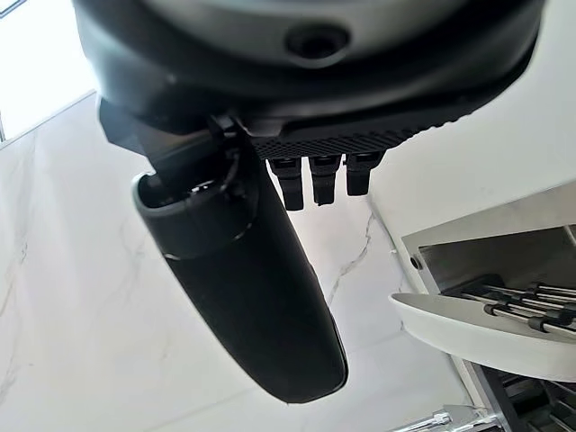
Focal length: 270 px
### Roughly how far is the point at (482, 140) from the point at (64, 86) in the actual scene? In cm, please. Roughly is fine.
93 centimetres

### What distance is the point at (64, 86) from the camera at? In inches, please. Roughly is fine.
27 inches

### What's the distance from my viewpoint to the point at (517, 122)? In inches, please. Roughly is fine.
6 inches

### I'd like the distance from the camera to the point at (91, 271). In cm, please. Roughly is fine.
66 centimetres

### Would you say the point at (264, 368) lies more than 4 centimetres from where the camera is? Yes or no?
Yes

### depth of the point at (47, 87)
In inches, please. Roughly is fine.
28 inches

